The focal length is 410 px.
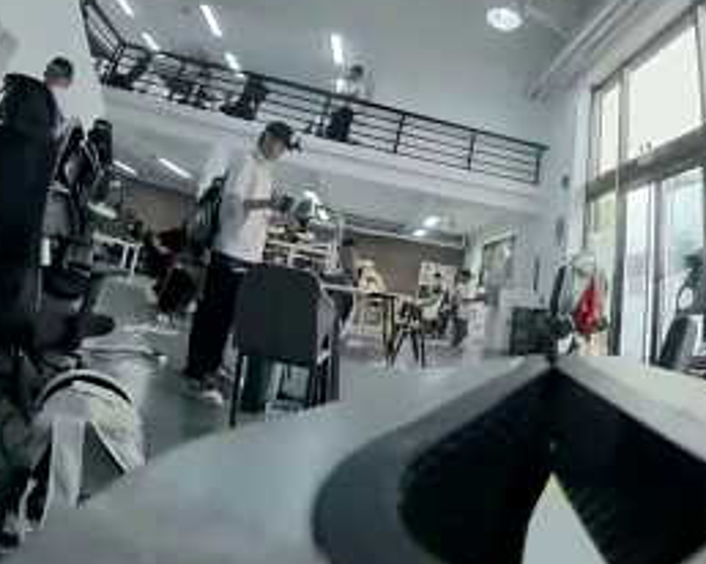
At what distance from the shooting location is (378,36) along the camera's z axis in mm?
6263

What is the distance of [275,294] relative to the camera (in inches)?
76.97

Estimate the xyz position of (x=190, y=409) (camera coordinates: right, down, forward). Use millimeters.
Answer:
(-849, 660, 2331)

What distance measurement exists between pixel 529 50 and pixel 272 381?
6.608m

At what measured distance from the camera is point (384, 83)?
654.1 cm

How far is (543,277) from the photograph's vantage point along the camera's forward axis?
5.988 metres

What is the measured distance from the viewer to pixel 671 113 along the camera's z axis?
10.885ft

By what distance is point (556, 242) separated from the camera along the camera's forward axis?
559.3 centimetres

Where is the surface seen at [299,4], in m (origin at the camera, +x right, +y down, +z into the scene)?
(-1.255, -4.487, 6.331)

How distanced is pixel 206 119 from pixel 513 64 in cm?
511.3

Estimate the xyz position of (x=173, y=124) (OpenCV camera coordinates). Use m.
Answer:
(-2.889, -2.205, 6.459)

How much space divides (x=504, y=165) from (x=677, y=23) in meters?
3.643

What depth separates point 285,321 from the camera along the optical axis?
196.7 centimetres

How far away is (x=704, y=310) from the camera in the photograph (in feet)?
5.191

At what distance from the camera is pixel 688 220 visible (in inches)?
122.76
